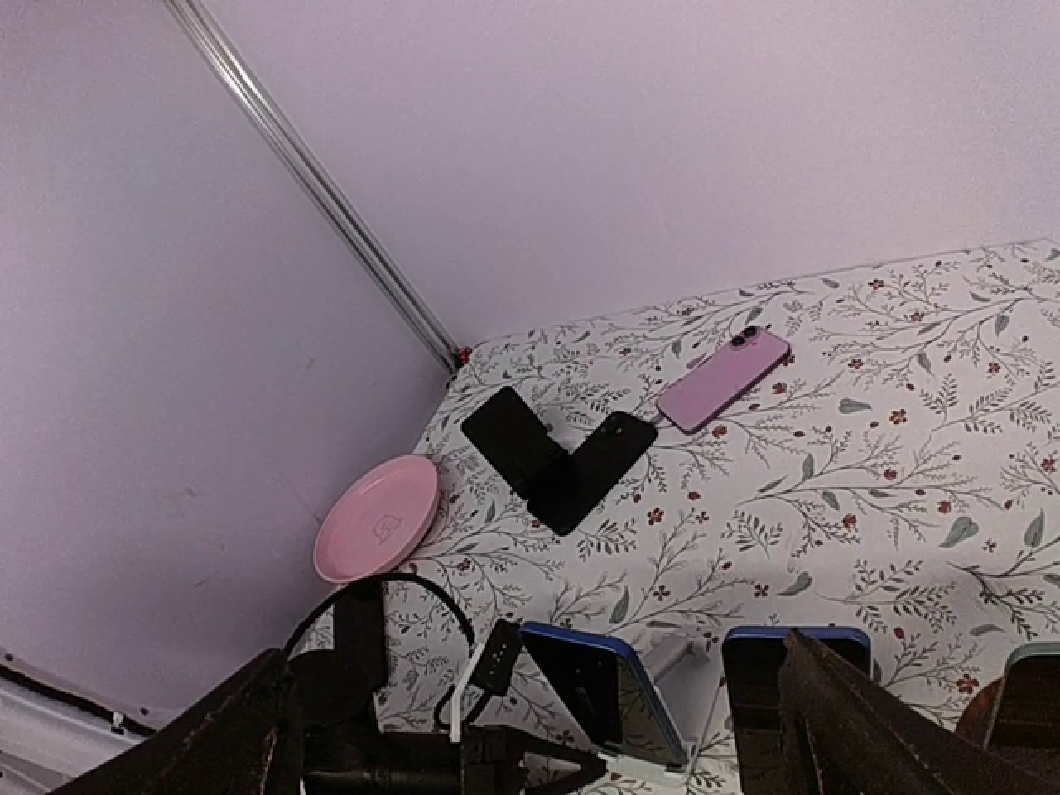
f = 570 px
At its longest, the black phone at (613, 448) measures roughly 0.145 m.
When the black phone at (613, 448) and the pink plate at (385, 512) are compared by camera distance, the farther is the pink plate.
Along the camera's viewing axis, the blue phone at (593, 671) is 0.273 m out.
